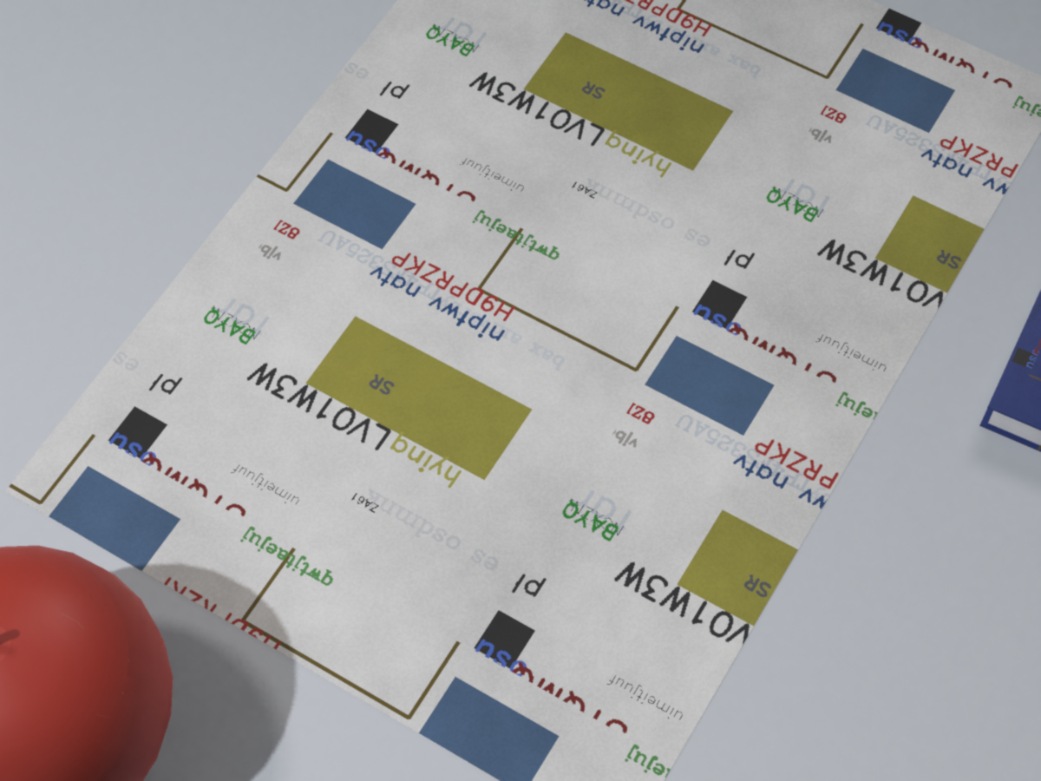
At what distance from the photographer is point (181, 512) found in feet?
1.903

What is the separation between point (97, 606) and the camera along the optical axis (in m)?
0.499

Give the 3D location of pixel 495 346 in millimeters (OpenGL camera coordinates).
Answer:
(-8, 13, -606)

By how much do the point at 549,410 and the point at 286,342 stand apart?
8.4cm

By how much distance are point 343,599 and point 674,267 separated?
0.490ft

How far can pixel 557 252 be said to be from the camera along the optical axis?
0.622 metres

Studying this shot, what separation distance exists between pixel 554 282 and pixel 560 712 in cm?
14.1

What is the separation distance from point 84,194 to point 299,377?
0.099m

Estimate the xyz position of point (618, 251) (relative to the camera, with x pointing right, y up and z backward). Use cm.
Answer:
(3.1, 4.4, -62.2)

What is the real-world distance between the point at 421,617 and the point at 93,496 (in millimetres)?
105

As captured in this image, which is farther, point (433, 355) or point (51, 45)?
point (51, 45)

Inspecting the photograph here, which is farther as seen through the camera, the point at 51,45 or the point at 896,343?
the point at 51,45

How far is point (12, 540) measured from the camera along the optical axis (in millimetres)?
576

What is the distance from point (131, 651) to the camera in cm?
49.9

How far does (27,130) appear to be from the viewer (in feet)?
2.120

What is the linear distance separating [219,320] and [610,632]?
15.7 centimetres

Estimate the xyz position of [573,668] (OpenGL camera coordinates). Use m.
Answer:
(0.015, -0.078, -0.556)

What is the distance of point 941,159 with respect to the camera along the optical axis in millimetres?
638

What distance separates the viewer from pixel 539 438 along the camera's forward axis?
0.591 metres

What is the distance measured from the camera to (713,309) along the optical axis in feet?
2.007
